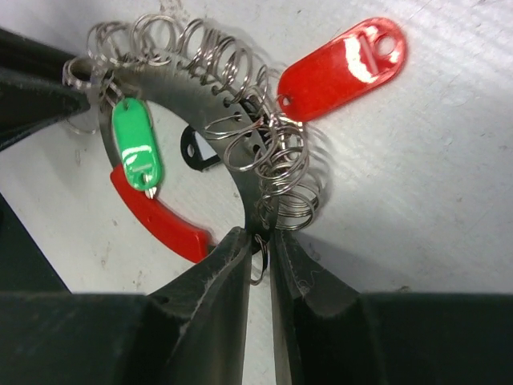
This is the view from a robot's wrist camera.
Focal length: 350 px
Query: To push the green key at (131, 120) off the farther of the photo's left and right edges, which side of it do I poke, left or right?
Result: left
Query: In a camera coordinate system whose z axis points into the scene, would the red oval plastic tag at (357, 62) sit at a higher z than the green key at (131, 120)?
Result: no
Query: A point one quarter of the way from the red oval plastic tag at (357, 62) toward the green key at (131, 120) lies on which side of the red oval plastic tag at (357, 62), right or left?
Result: left
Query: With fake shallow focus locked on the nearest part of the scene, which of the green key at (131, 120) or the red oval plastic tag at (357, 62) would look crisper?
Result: the red oval plastic tag
